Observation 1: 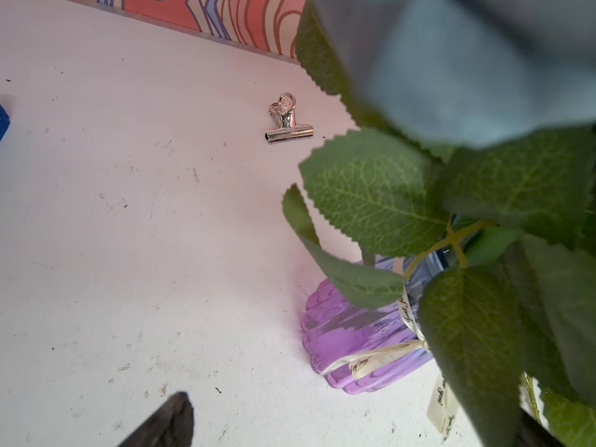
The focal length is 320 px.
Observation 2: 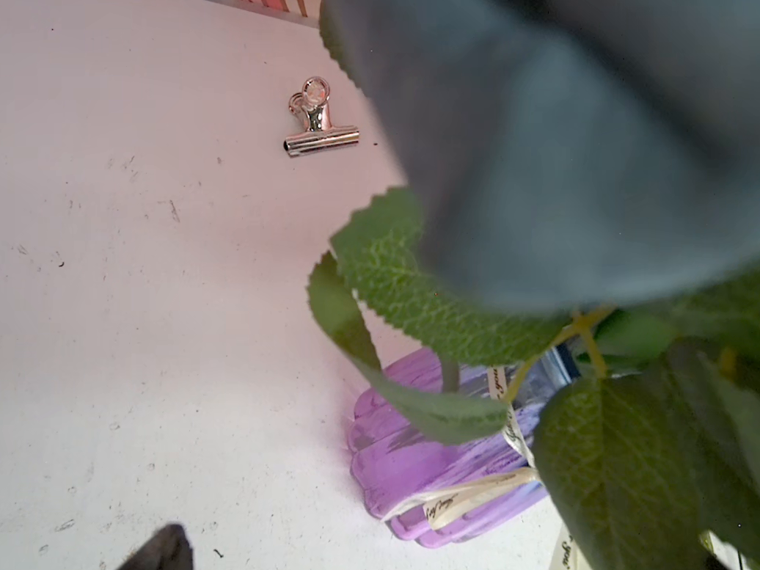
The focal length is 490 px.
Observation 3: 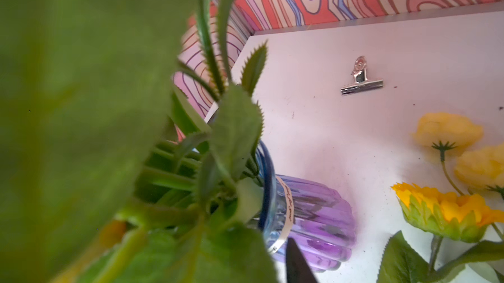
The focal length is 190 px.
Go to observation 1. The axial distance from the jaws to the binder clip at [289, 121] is 373 mm.
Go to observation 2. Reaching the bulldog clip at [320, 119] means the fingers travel 78 mm left, 10 mm up and 364 mm forward.
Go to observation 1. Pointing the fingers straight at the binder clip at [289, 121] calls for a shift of 59 mm left and 17 mm up.
